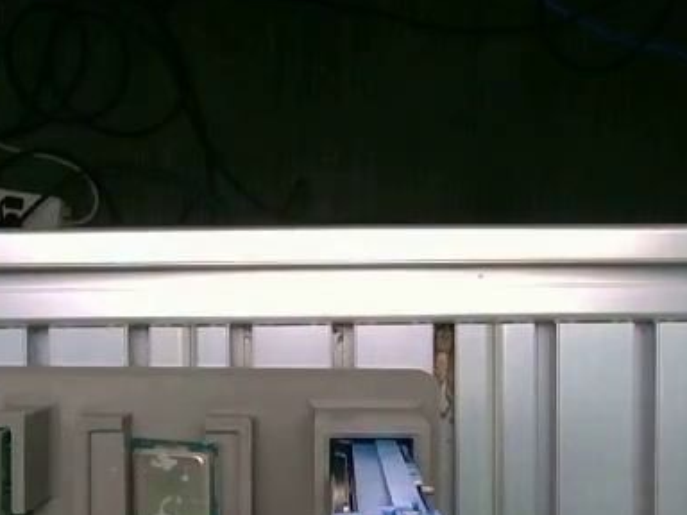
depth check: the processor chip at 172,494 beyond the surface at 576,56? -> nope
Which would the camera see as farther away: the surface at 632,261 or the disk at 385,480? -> It would be the surface at 632,261.
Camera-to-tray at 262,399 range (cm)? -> The depth is 26.6cm.
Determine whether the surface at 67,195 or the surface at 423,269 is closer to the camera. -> The surface at 423,269 is nearer.
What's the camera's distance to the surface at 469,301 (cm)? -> I'd estimate 27.9cm.
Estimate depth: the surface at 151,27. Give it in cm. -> It's 114.4cm away.
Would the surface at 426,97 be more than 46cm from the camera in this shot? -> yep
